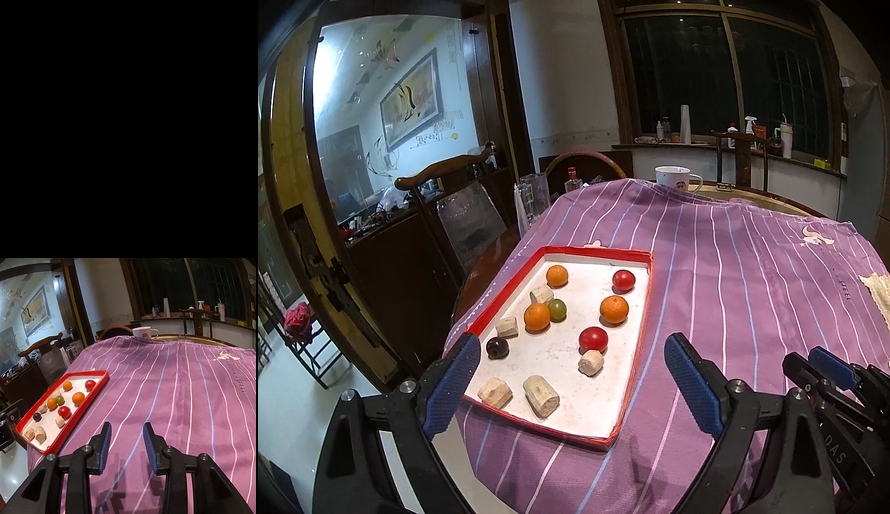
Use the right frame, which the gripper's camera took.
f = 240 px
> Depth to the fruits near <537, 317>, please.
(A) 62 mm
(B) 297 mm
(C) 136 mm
B
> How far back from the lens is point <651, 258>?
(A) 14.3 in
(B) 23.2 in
A
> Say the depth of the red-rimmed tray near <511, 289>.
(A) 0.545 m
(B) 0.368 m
B
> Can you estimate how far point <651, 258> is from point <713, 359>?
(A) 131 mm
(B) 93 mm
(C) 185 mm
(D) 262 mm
C
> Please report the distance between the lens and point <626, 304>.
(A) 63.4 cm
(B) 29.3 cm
B
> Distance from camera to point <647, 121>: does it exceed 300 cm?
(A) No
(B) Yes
A
